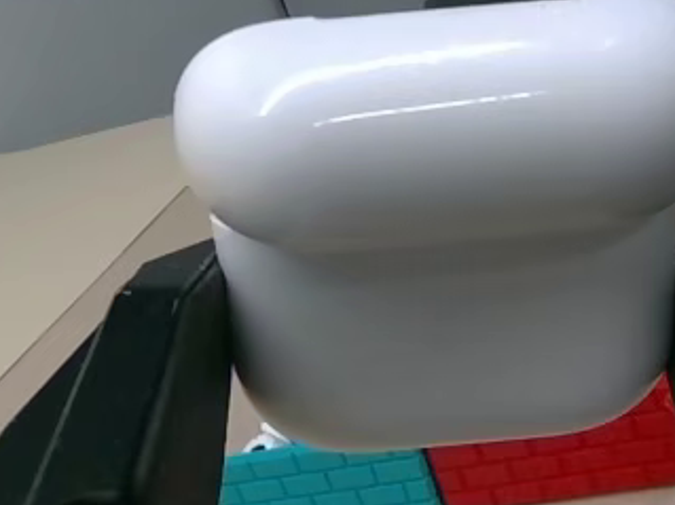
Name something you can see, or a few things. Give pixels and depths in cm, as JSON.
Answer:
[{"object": "case", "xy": [455, 218], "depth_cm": 7.4}]

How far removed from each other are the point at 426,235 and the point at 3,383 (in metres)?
0.372

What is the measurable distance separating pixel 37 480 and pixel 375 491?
0.181m

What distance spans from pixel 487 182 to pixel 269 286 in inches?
1.03

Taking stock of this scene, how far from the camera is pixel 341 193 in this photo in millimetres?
73

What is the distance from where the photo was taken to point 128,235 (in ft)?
1.759

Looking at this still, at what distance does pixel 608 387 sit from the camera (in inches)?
3.55

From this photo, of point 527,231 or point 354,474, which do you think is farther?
point 354,474

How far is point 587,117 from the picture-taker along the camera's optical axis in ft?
0.230

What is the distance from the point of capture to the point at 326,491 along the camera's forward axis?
0.237m

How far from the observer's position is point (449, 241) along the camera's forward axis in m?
0.078

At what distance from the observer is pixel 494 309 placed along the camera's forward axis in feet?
0.284

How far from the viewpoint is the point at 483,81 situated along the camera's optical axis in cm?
7.1

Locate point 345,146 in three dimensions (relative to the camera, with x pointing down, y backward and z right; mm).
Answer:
(-9, -71, 1)

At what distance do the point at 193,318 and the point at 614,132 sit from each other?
0.042 metres

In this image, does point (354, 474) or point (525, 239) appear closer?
point (525, 239)

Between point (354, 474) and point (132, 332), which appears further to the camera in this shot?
point (354, 474)

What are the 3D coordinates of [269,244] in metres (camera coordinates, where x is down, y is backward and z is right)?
(-0.001, -0.079, -0.006)
